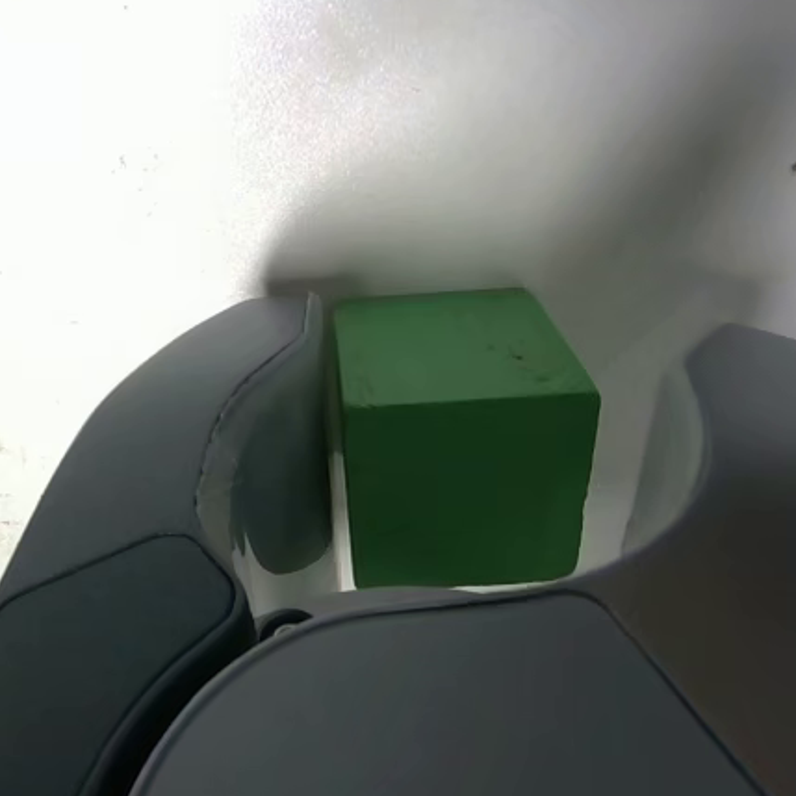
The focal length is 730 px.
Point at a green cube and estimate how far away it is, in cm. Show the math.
Position in the image: (470, 405)
Edges: (343, 448), (596, 428)
Size in the image = √((596 - 343)² + (448 - 428)²) = 254 px
True size ≈ 3.8 cm
Distance = focal length × true size / size in the image = 730 × 3.8 / 254 = 10.9 cm
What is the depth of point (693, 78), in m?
0.125
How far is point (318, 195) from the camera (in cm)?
13.5
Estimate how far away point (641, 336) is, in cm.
15.1
